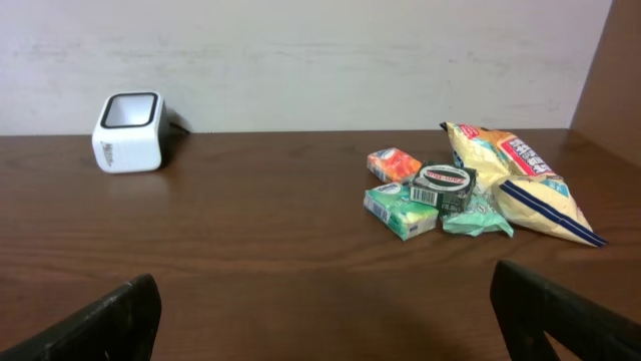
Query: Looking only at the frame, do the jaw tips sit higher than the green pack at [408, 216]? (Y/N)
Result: N.
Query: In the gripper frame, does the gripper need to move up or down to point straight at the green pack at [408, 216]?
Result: In the gripper's own frame, the vertical direction toward the green pack at [408, 216] is down.
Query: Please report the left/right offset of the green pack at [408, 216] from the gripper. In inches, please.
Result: Approximately 3.9 inches to the right.
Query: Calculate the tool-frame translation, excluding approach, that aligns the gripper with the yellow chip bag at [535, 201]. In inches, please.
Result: Go 9.0 inches to the right and 3.6 inches down.
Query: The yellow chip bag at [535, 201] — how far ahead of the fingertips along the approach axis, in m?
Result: About 0.230 metres along the axis.
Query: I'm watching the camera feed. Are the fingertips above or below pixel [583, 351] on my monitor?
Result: In the shot, the fingertips are above pixel [583, 351].
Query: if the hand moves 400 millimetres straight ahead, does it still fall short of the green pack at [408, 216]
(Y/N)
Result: N.
